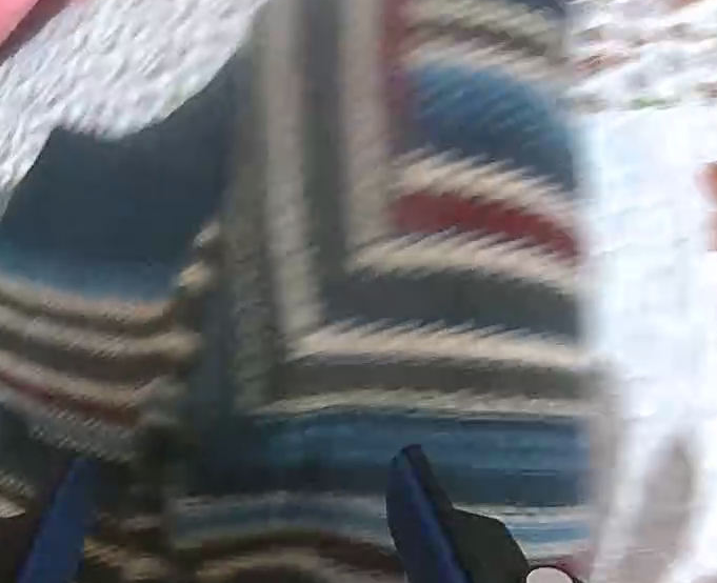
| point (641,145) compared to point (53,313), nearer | point (641,145) |
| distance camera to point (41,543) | 0.083 meters |
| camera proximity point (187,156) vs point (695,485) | point (695,485) |
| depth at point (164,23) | 0.399 meters |
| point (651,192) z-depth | 0.243 meters |
